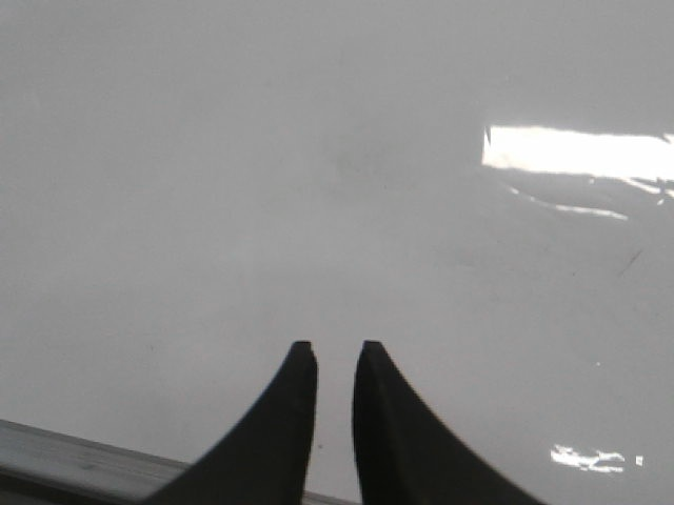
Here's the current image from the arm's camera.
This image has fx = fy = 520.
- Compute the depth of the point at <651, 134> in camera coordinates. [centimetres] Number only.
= 24.4
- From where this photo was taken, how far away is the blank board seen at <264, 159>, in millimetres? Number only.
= 260
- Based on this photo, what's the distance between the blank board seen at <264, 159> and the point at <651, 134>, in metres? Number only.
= 0.183
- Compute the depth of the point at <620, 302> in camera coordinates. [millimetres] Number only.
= 229
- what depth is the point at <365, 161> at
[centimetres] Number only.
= 25.5
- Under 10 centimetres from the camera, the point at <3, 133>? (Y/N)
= N
